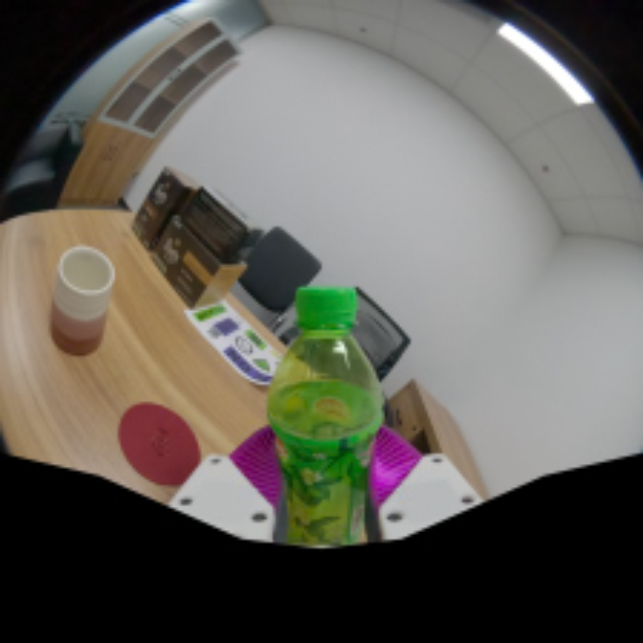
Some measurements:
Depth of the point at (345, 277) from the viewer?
Approx. 156.1 centimetres

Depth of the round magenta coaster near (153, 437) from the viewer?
Approx. 17.4 centimetres

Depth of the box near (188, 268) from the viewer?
Approx. 36.0 centimetres

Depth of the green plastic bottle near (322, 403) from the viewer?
Approx. 8.8 centimetres

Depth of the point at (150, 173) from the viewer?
Approx. 151.8 centimetres

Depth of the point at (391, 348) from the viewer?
Approx. 113.0 centimetres

